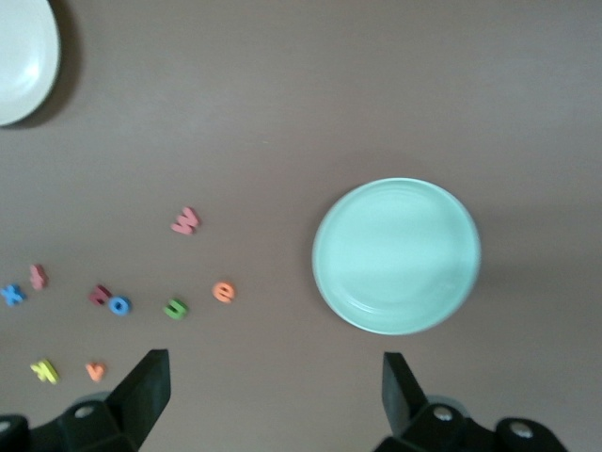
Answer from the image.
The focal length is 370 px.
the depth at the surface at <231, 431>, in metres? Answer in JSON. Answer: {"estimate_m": 0.539}
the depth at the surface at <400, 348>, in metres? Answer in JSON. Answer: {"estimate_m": 0.494}
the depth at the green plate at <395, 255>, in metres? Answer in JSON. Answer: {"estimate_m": 0.461}
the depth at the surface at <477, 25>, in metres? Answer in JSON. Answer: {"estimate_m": 0.406}
